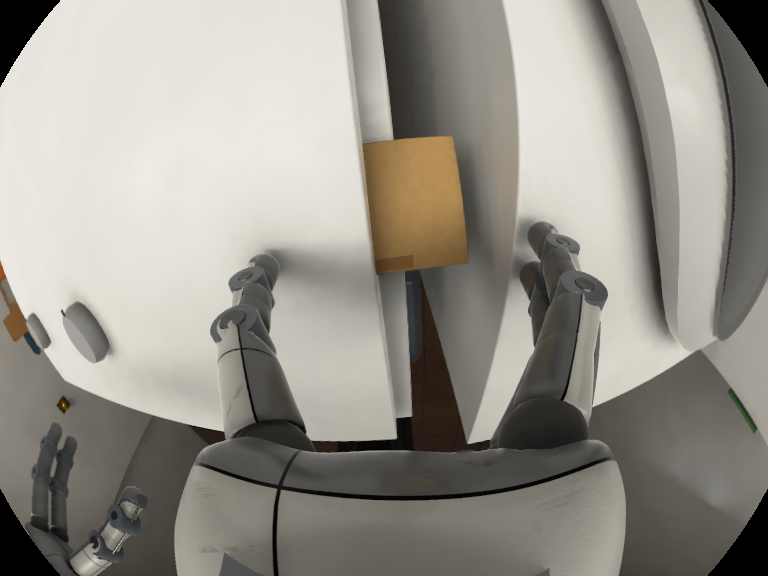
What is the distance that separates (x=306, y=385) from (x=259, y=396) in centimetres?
16.1

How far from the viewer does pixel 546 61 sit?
78mm

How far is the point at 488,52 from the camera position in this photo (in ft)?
0.325

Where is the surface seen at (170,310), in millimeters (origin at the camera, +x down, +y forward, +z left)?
(18, 162, 173)

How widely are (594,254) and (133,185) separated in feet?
1.045

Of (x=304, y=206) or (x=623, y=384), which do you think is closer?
(x=304, y=206)

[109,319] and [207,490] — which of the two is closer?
[207,490]

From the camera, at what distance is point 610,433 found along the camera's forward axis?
4.280 ft

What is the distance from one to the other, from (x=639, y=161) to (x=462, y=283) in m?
0.196

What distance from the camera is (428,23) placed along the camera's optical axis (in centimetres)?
17.6

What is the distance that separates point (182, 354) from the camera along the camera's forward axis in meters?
0.188

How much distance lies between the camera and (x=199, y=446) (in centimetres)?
238.1

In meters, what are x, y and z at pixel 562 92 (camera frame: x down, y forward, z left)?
(-0.103, 0.086, -0.094)

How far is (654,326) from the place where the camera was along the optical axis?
0.180m

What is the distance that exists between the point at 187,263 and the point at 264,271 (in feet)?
0.264

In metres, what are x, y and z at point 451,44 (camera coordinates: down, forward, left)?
(-0.202, 0.144, -0.056)

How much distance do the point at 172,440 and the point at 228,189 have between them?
3529mm

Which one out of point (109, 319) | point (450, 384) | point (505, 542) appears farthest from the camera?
point (450, 384)

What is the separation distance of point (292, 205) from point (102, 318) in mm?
280

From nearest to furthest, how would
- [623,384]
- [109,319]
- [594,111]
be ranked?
[594,111]
[109,319]
[623,384]

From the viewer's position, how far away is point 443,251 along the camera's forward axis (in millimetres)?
162

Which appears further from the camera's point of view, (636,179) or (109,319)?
(109,319)

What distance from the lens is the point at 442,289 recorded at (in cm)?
36.0
